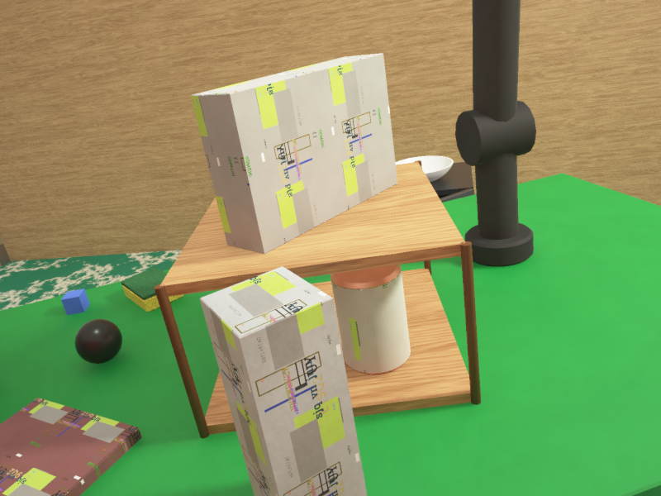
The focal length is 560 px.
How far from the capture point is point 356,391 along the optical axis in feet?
1.88

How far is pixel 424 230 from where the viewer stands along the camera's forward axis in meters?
0.52

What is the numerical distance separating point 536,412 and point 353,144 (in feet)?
1.06

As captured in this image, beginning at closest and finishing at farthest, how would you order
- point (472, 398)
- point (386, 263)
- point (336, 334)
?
point (336, 334)
point (386, 263)
point (472, 398)

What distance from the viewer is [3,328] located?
2.836ft

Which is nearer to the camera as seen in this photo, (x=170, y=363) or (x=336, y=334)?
(x=336, y=334)

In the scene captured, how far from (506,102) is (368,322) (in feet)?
1.19

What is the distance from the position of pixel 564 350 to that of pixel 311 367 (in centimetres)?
35.3

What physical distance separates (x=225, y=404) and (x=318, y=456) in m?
0.22

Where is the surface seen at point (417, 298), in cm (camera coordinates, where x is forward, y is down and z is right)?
(72.8, 6.7, 11.4)

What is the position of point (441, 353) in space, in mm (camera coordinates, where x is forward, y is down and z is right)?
(609, 115, 122)

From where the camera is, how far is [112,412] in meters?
0.62

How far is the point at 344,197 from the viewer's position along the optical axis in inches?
23.66

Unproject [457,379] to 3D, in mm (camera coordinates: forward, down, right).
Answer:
(565, 133, 129)

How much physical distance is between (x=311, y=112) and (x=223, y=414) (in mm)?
318

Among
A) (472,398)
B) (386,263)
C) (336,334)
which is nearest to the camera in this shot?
(336,334)

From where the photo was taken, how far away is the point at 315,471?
1.283 ft

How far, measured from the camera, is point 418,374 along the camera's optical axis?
58.1 centimetres

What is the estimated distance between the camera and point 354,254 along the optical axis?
0.50 metres

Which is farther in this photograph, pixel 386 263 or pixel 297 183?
pixel 297 183

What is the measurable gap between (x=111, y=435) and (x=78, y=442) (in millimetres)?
32

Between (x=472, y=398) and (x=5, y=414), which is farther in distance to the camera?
(x=5, y=414)

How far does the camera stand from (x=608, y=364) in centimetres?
56.6
